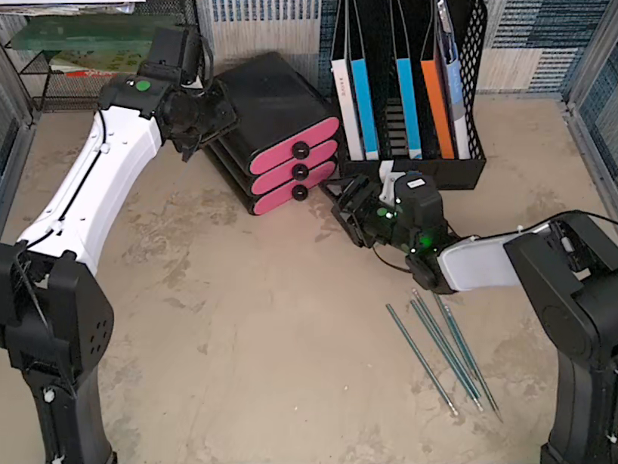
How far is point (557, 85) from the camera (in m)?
1.262
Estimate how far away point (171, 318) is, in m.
0.943
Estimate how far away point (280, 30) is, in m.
1.139
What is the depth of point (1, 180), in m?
1.171
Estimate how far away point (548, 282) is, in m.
0.545
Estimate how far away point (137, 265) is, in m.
0.996
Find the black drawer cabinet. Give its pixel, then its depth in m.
(274, 131), 0.946 m
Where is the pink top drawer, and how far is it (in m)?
(295, 147), 0.947 m
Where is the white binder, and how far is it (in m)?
(344, 90), 0.904 m
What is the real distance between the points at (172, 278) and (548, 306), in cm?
61.6
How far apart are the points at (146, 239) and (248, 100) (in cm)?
30.8
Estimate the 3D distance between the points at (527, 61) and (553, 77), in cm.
8.5
